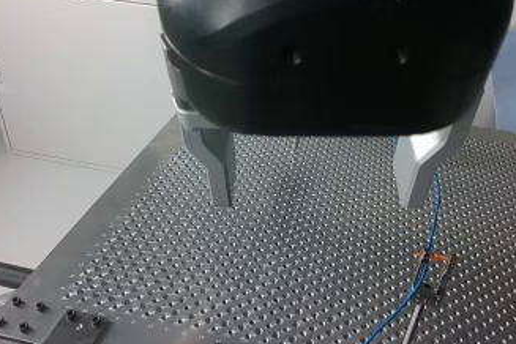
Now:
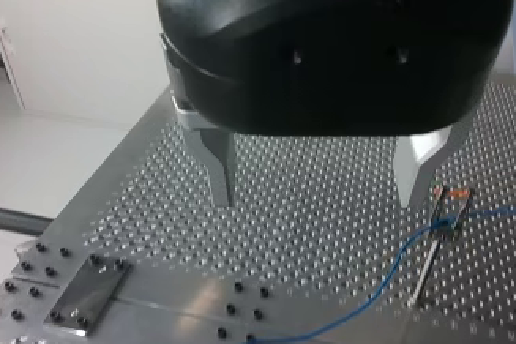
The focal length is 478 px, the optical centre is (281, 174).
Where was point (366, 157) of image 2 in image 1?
[351, 211]
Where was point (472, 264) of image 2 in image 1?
[455, 326]
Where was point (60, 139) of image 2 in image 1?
[46, 179]
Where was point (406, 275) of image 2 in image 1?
[389, 337]
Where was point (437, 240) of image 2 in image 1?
[420, 304]
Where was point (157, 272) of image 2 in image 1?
[135, 330]
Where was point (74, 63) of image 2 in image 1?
[65, 105]
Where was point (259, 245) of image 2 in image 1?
[241, 302]
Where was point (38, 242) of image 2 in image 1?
[15, 295]
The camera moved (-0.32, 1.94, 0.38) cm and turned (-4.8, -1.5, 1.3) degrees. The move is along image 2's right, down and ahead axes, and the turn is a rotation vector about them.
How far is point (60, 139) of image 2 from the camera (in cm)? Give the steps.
Same point in image 1: (46, 179)
Lens distortion: small
Corrected for the turn = (46, 179) rotated by (4.8, 1.5, -1.3) degrees = (61, 144)
Disparity in y = 144 - 139 = 5 px, too small to triangulate
Depth by eye ≈ 188.8 cm
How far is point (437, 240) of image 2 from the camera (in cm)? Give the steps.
Same point in image 1: (420, 304)
Lens distortion: small
Corrected for the turn = (420, 304) rotated by (4.8, 1.5, -1.3) degrees = (433, 259)
Disparity in y = 259 - 240 = 19 px
Pixels from centre = 259 - 174 = 85 px
Depth = (focal length · move down - pixels from centre · move ahead) / disparity = (478 · 1.94 - 85 · 0.38) / 19 = (927.32 - 32.3) / 19 = 895.02 / 19 = 47.1 cm
